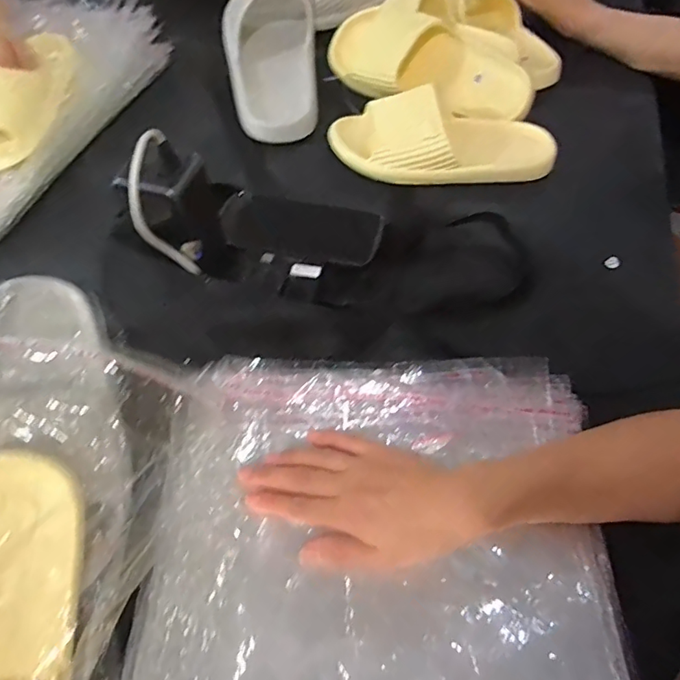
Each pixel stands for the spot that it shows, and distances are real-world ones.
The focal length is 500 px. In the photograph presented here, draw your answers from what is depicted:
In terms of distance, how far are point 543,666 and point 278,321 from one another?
12.03 inches

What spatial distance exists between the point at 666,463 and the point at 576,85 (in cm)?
57.2

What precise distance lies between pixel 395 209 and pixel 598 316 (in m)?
0.235

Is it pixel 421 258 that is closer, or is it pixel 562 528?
pixel 562 528

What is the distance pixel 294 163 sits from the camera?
1.908ft

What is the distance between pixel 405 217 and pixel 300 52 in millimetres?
299

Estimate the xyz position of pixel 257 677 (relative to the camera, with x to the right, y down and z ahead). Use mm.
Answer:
(-50, 206, 305)

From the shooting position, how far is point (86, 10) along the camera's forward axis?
0.678 m

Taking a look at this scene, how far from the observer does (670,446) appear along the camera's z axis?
1.153 feet

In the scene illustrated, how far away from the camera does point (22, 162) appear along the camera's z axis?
536mm

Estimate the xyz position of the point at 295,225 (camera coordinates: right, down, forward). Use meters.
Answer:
(-0.044, -0.113, 0.501)

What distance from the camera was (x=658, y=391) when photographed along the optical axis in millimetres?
503

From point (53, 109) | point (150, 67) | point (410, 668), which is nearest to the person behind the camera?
point (410, 668)

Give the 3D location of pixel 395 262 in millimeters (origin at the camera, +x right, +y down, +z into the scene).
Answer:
(55, -77, 499)

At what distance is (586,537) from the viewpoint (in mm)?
351

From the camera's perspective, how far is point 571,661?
0.305 meters

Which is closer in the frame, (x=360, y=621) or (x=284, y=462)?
(x=360, y=621)

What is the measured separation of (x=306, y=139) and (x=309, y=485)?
41.8 cm

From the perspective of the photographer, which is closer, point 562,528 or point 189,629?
point 189,629

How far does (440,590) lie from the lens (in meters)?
0.336

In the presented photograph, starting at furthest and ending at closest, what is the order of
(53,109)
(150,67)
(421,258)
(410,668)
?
(150,67) → (53,109) → (421,258) → (410,668)

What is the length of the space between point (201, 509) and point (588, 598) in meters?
0.273

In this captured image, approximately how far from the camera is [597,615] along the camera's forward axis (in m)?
0.321
